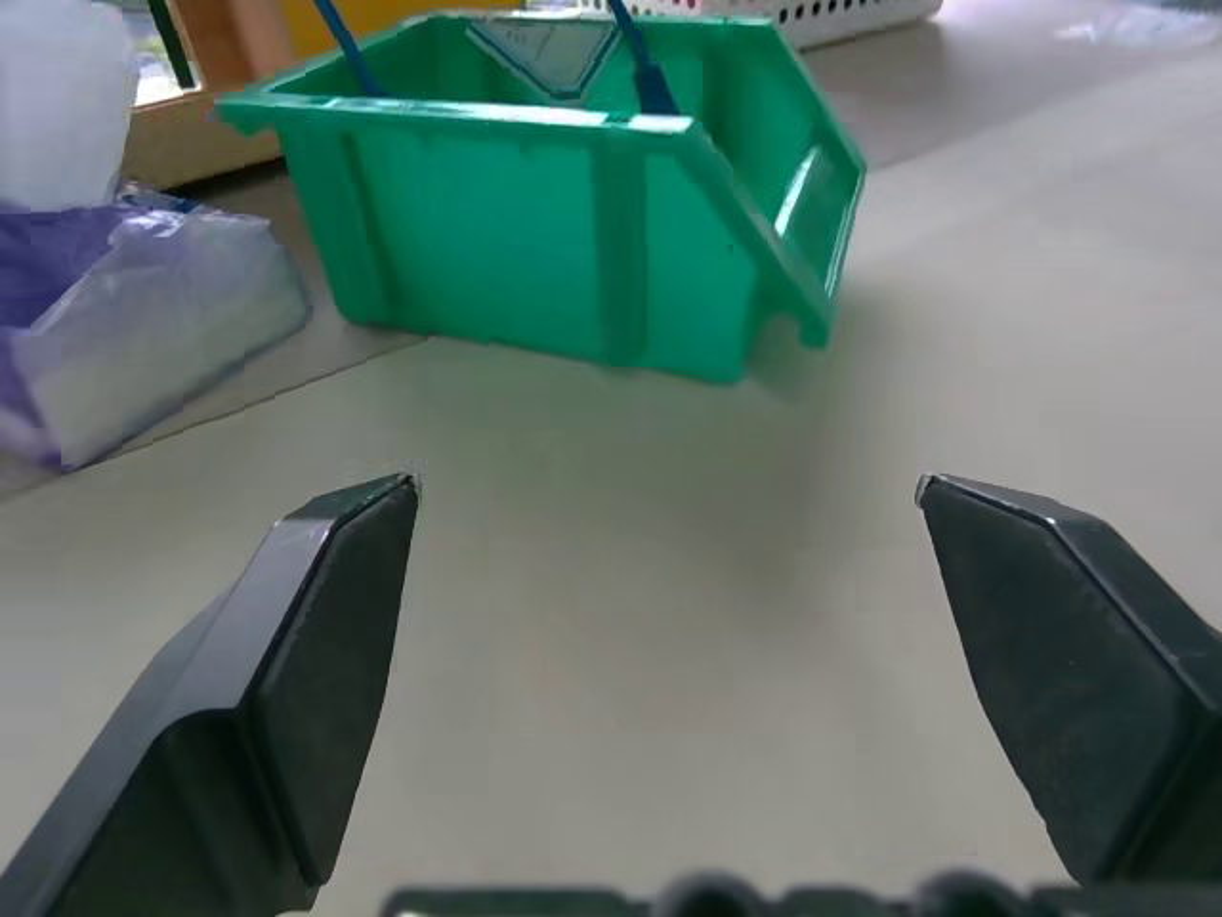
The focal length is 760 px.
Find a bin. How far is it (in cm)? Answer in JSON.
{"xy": [575, 191], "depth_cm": 20.1}
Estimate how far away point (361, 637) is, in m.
0.080
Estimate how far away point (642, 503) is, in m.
0.197
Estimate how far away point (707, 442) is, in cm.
21.5
